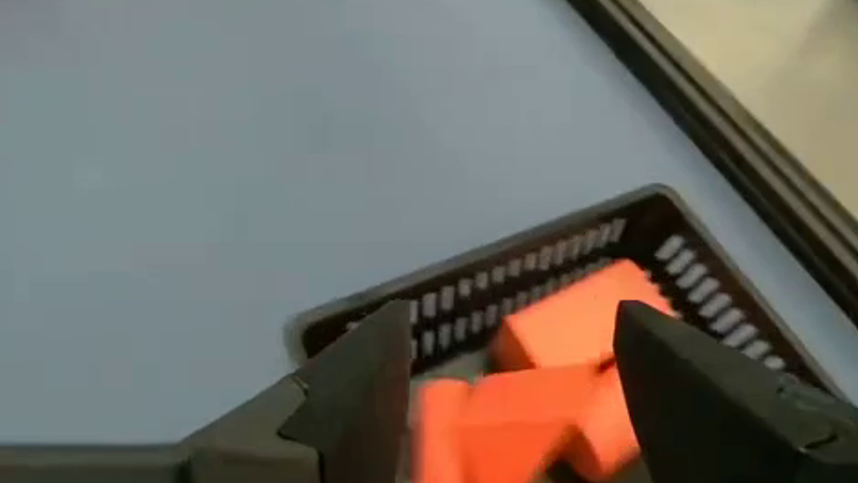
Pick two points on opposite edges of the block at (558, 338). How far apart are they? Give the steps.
Actual span ~ 6.6 cm
Edge pixels: (503, 366), (657, 289)
Span in the image = sqrt((657 - 503)**2 + (366 - 289)**2) = 172 px
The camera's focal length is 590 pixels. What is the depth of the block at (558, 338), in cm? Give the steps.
Distance from the camera = focal length * actual span / span in the image = 590 * 6.6 / 172 = 22.6 cm
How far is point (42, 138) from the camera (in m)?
0.268
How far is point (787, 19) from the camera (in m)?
1.918
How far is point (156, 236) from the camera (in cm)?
24.8
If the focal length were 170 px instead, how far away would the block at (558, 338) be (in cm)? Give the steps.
Distance from the camera = focal length * actual span / span in the image = 170 * 6.6 / 172 = 6.5 cm
